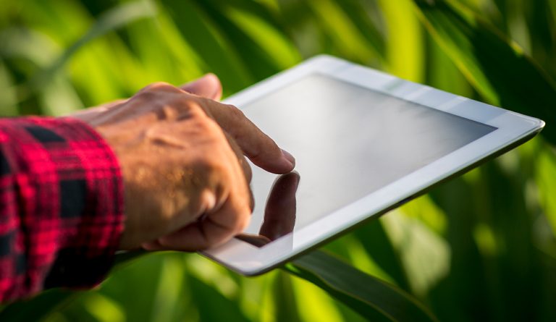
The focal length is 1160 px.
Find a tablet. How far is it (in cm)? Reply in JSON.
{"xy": [355, 151], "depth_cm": 73.1}
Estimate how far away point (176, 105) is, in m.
0.66
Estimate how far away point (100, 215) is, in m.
0.59
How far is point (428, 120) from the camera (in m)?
0.75
